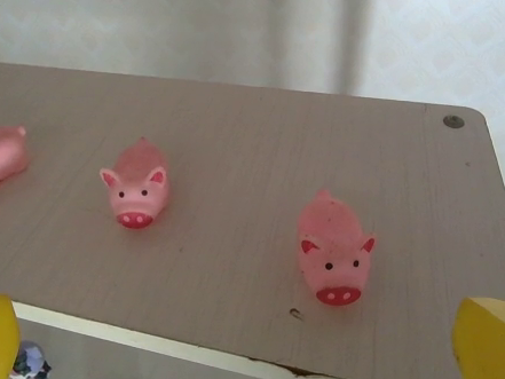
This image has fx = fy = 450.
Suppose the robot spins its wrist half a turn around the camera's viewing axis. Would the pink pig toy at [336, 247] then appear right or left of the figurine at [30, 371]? left
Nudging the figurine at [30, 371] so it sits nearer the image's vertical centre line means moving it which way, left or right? right
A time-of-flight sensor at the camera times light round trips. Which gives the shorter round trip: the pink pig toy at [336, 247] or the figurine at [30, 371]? the pink pig toy
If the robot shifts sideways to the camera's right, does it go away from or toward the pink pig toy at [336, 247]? toward
